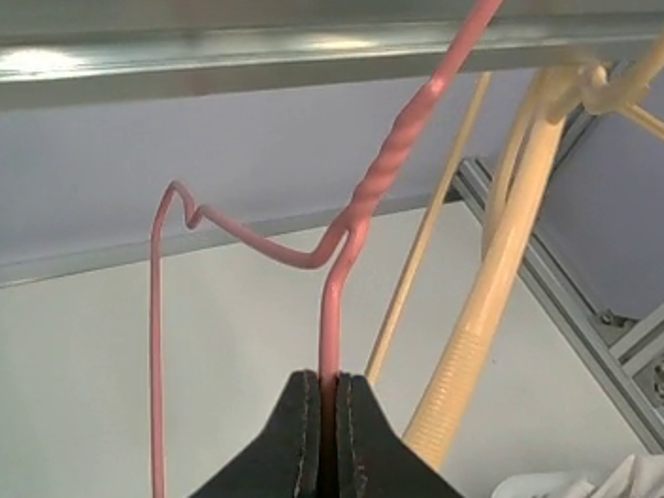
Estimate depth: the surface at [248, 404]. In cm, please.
66.4 cm.
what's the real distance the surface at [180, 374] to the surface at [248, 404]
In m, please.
I'd say 0.067 m.
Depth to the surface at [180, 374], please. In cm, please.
It's 66.4 cm away.
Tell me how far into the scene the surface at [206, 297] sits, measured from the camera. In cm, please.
I'd estimate 72.7 cm.
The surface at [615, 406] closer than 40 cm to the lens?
No.
